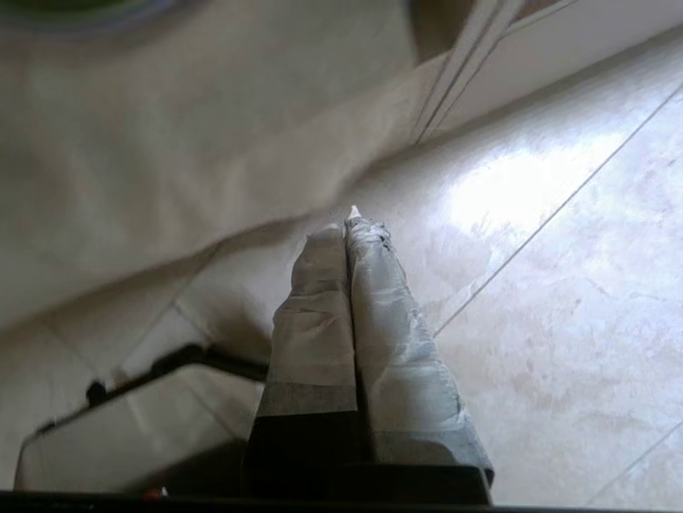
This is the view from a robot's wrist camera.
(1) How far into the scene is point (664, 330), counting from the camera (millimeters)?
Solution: 732 millimeters
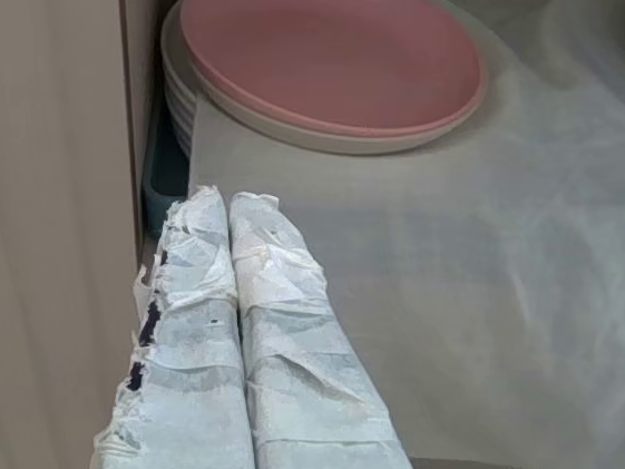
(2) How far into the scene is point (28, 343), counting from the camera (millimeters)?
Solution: 464 millimeters
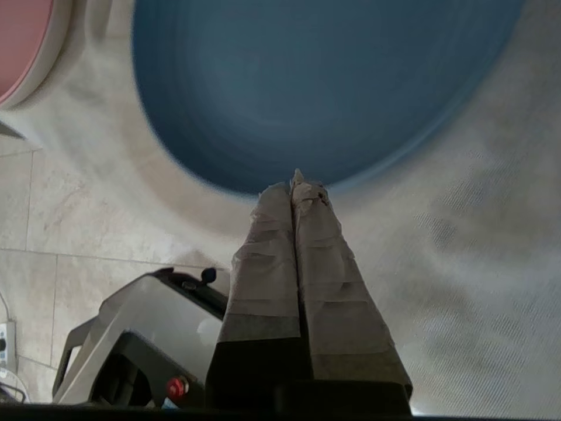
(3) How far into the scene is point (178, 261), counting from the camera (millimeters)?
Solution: 911 millimeters
